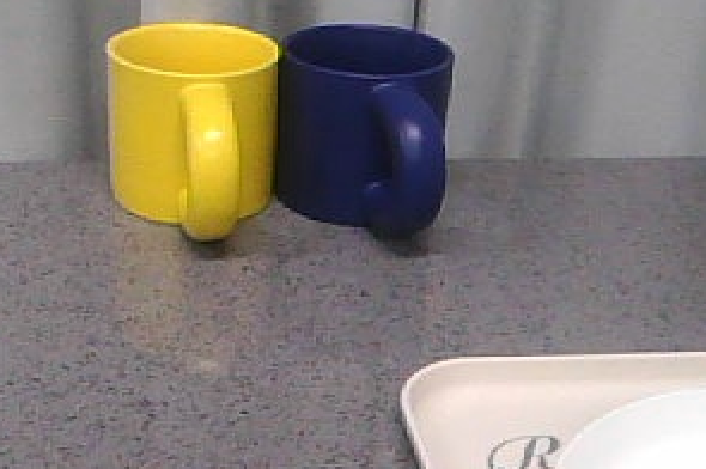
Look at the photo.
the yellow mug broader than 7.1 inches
No
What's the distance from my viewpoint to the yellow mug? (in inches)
22.0 inches
